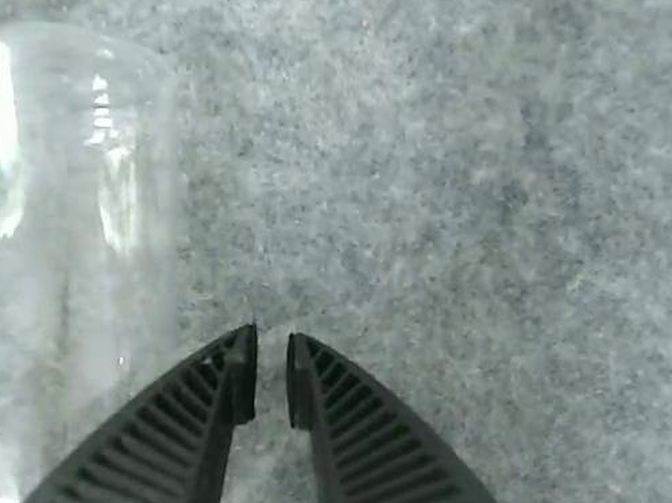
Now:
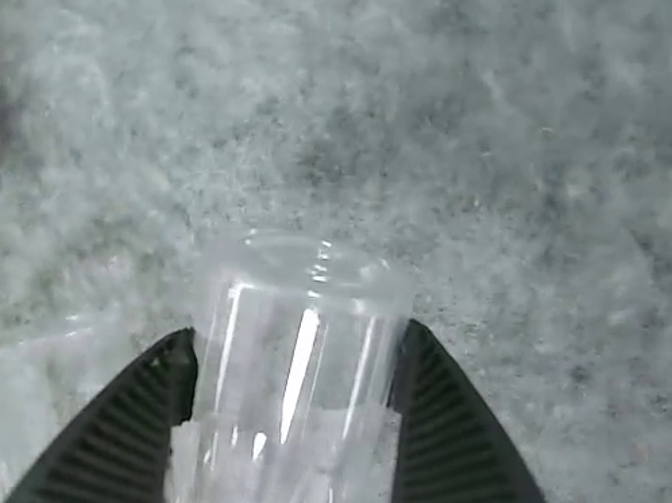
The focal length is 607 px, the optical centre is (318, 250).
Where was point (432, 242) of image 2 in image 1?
[308, 50]
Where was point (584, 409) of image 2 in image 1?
[427, 275]
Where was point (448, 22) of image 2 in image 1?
out of view
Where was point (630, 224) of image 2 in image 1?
[514, 90]
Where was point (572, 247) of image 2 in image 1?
[452, 97]
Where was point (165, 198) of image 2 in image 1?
out of view
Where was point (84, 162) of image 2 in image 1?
out of view
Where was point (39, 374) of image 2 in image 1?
out of view
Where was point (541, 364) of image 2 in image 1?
[392, 213]
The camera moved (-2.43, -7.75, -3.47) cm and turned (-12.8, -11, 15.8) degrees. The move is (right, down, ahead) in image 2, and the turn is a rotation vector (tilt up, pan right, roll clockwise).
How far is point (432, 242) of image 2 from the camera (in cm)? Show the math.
Match in image 1: (308, 50)
Lens distortion: small
With the camera's turn undone = (308, 50) rotated by (12.8, 11, -15.8) degrees = (349, -121)
Disparity in y = -121 − 242 = -363 px
Pixels from centre = -121 − 250 = -371 px
Depth = (focal length × move down − pixels from centre × move ahead) ÷ disparity = (607 × (-7.75) − (-371) × (-3.47)) ÷ (-363) = (-4704.25 − 1287.37) ÷ (-363) = -5991.62 ÷ (-363) = 16.5 cm
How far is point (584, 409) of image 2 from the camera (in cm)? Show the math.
Match in image 1: (427, 275)
Lens distortion: small
With the camera's turn undone = (427, 275) rotated by (12.8, 11, -15.8) degrees = (539, 87)
Disparity in y = 87 − 409 = -322 px
Pixels from centre = 87 − 250 = -163 px
Depth = (focal length × move down − pixels from centre × move ahead) ÷ disparity = (607 × (-7.75) − (-163) × (-3.47)) ÷ (-322) = (-4704.25 − 565.61) ÷ (-322) = -5269.86 ÷ (-322) = 16.4 cm
